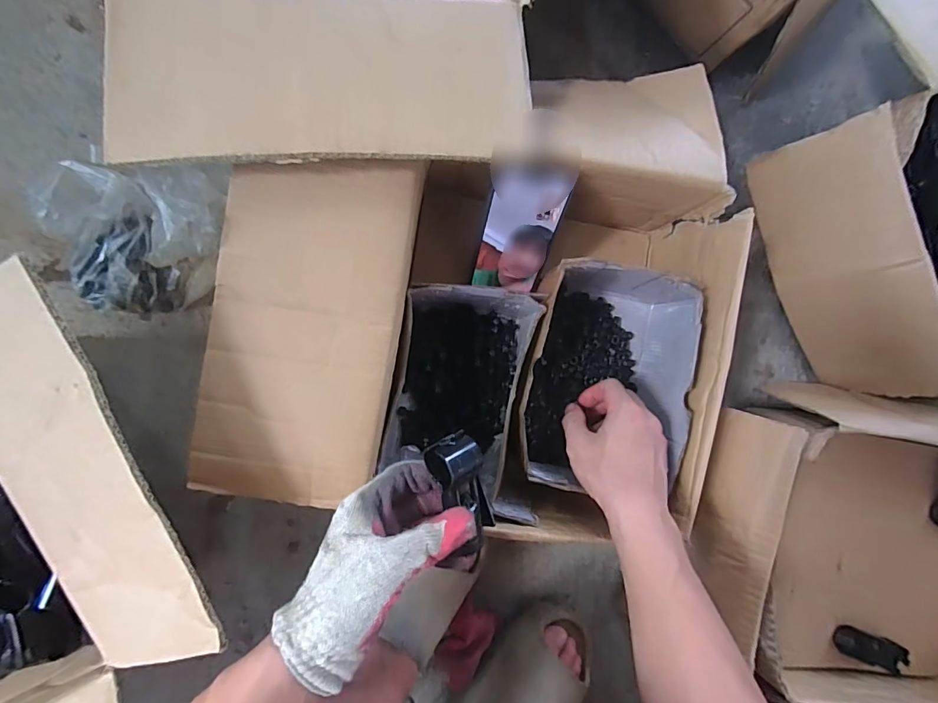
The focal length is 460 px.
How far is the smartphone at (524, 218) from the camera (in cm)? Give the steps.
Edge pixels: (541, 159), (516, 292)
Real size across the view ≈ 12.8 cm
Size in the image = √((541 − 516)² + (292 − 159)²) = 135 px
Depth = focal length × real size / size in the image = 460 × 12.8 / 135 = 43.6 cm
